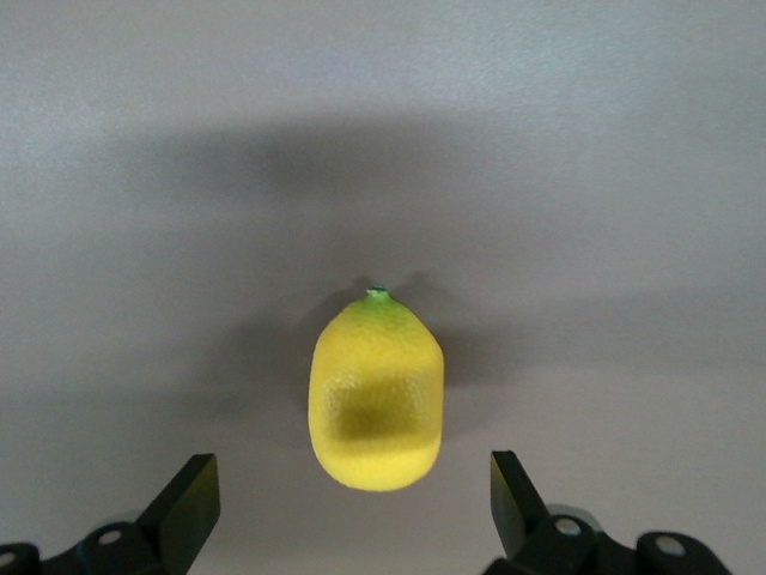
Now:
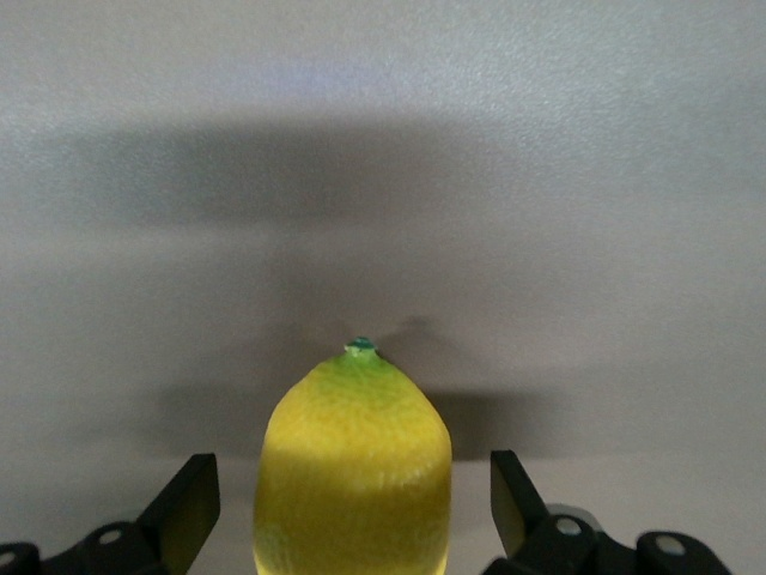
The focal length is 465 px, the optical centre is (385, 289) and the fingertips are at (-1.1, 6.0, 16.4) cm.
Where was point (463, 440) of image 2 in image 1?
[457, 364]
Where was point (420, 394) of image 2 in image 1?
[422, 325]
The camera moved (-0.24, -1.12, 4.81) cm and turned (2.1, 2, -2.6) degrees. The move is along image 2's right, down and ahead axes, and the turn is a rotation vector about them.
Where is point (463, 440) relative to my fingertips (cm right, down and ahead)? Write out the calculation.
Same point in image 1: (457, 364)
Lens distortion: small
Without the rotation = (457, 364) rotated by (-2.1, -2, 2.6) degrees = (437, 384)
Shift in y = 384 − 440 = -56 px
Pixels from centre = 384 − 289 = 95 px
Depth = (focal length × move down − pixels from centre × move ahead) ÷ shift = (465 × (-1.12) − 95 × 4.81) ÷ (-56) = (-520.8 − 456.95) ÷ (-56) = -977.75 ÷ (-56) = 17.5 cm
Right of the camera = (x − centre x) × depth ÷ focal length = (463 − 385) × 17.5 ÷ 465 = 2.9 cm
Down from the camera = (y − centre y) × depth ÷ focal length = (440 − 289) × 17.5 ÷ 465 = 5.7 cm
From the fingertips = (right, down, depth) − fingertips = (2.9, 5.7, 17.5) − (-1.1, 6.0, 16.4) = (4.0, -0.3, 1.1) cm
Is that point where the fingertips would close? maybe
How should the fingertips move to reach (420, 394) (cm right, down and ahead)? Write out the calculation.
Same point in image 1: (422, 325)
Lens distortion: small
Without the rotation = (422, 325) rotated by (-2.1, -2, 2.6) degrees = (404, 343)
Shift in y = 343 − 394 = -51 px
Pixels from centre = 343 − 289 = 54 px
Depth = (focal length × move down − pixels from centre × move ahead) ÷ shift = (465 × (-1.12) − 54 × 4.81) ÷ (-51) = (-520.8 − 259.74) ÷ (-51) = -780.54 ÷ (-51) = 15.3 cm
Right of the camera = (x − centre x) × depth ÷ focal length = (420 − 385) × 15.3 ÷ 465 = 1.2 cm
Down from the camera = (y − centre y) × depth ÷ focal length = (394 − 289) × 15.3 ÷ 465 = 3.5 cm
From the fingertips = (right, down, depth) − fingertips = (1.2, 3.5, 15.3) − (-1.1, 6.0, 16.4) = (2.3, -2.5, -1.1) cm
Is that point where the fingertips would close? no
